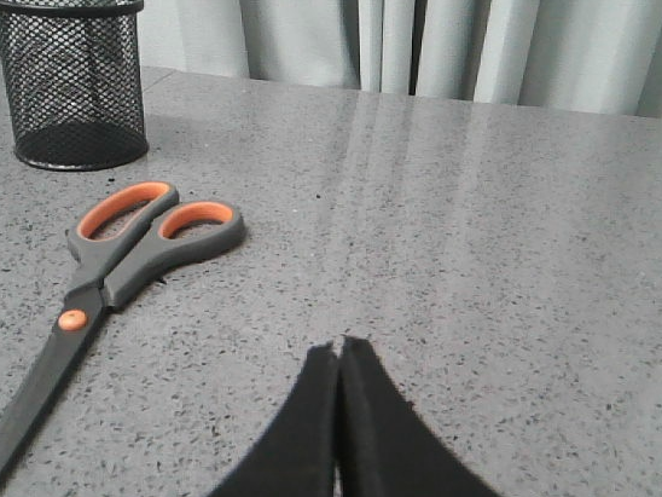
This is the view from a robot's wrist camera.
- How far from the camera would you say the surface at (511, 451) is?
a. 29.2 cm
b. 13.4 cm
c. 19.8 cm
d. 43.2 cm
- c
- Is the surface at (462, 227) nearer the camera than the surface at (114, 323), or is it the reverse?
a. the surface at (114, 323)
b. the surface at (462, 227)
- a
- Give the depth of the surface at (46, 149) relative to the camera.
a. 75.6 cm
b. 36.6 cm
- b
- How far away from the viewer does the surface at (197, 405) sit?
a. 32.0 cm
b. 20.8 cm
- b
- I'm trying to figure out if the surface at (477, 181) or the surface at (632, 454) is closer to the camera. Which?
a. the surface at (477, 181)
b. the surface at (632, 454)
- b
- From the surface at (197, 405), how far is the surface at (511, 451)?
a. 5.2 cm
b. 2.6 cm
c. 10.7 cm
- c
